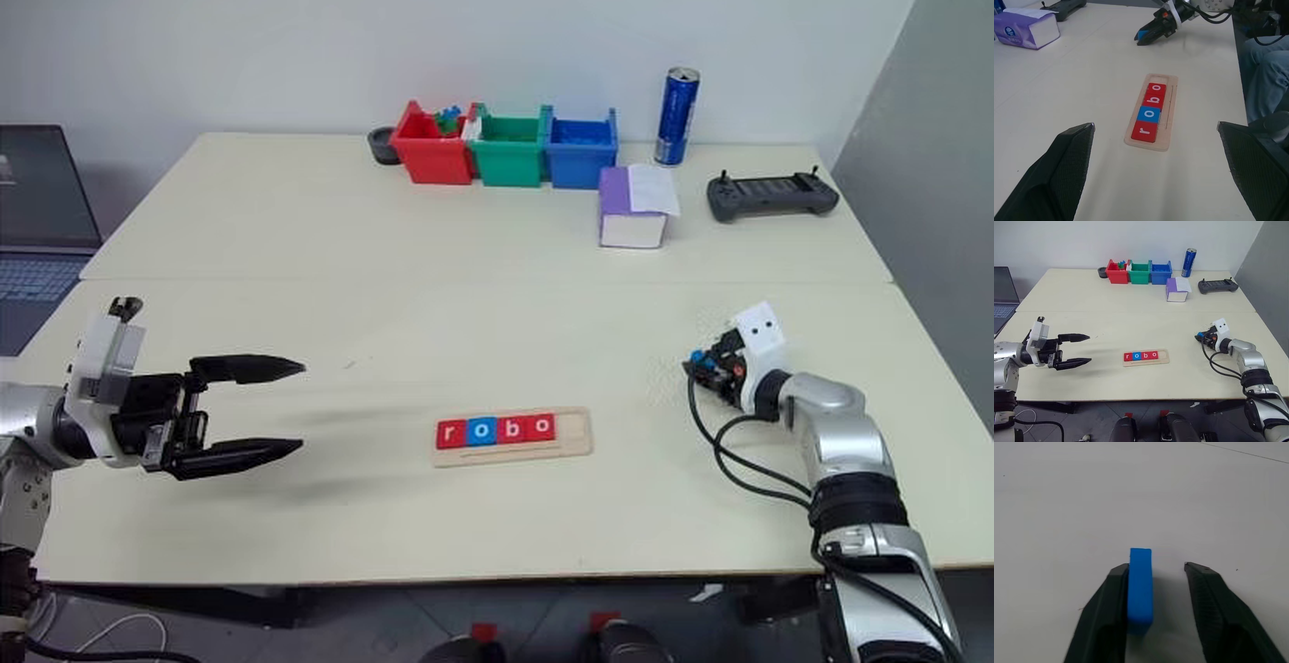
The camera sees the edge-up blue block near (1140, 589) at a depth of 7.5 centimeters.
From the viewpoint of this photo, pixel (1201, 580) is 7.5 centimeters away.
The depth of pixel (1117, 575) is 7.5 centimeters.
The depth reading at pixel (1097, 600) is 6.5 centimeters.
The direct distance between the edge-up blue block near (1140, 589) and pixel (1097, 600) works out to 1.9 centimeters.
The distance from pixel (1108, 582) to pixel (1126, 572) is 1.3 centimeters.
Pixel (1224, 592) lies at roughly 6.6 centimeters from the camera.
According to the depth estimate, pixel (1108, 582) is 7.1 centimeters from the camera.
